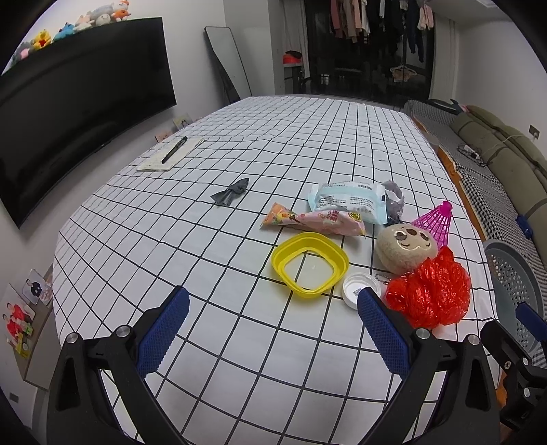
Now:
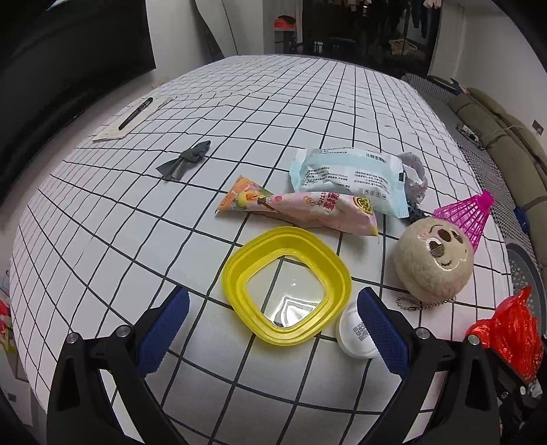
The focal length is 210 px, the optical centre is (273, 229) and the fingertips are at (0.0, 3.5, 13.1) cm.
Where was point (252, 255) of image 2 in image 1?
[286, 250]
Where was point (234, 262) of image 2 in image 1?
[277, 253]
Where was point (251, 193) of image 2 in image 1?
[284, 213]
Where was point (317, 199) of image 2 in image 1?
[326, 215]
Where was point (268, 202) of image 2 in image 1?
[296, 217]
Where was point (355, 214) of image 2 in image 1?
[349, 222]
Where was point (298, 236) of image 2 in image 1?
[315, 238]
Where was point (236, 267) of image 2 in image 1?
[278, 256]
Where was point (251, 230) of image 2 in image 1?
[284, 236]
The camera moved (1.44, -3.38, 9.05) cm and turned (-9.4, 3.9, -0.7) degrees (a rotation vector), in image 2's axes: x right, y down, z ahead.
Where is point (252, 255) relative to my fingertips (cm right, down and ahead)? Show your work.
Same point in image 1: (286, 250)
Lens distortion: small
With the camera's turn undone = (286, 250) rotated by (9.4, -3.9, 0.7) degrees = (272, 216)
Parallax in y = 216 - 255 = -39 px
Pixels from centre = 216 - 229 = -13 px
Depth = (focal length · move down - pixels from centre · move ahead) / parallax = (210 · (-3.38) - (-13) · 9.05) / (-39) = (-709.8 - (-117.65)) / (-39) = -592.15 / (-39) = 15.2 cm
Right of the camera = (x - centre x) · depth / focal length = (252 - 273) · 15.2 / 210 = -1.5 cm
Down from the camera = (y - centre y) · depth / focal length = (255 - 229) · 15.2 / 210 = 1.9 cm
Offset = (right, down, depth) - fingertips = (-1.5, 1.9, 15.2) - (0.0, 3.5, 13.1) = (-1.5, -1.6, 2.1) cm
Between the fingers? no
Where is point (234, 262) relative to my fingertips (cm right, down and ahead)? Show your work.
Same point in image 1: (277, 253)
Lens distortion: small
With the camera's turn undone = (277, 253) rotated by (9.4, -3.9, 0.7) degrees = (263, 218)
Parallax in y = 218 - 262 = -44 px
Pixels from centre = 218 - 229 = -11 px
Depth = (focal length · move down - pixels from centre · move ahead) / parallax = (210 · (-3.38) - (-11) · 9.05) / (-44) = (-709.8 - (-99.55)) / (-44) = -610.25 / (-44) = 13.9 cm
Right of the camera = (x - centre x) · depth / focal length = (234 - 273) · 13.9 / 210 = -2.6 cm
Down from the camera = (y - centre y) · depth / focal length = (262 - 229) · 13.9 / 210 = 2.2 cm
Offset = (right, down, depth) - fingertips = (-2.6, 2.2, 13.9) - (0.0, 3.5, 13.1) = (-2.6, -1.3, 0.8) cm
Between the fingers? maybe
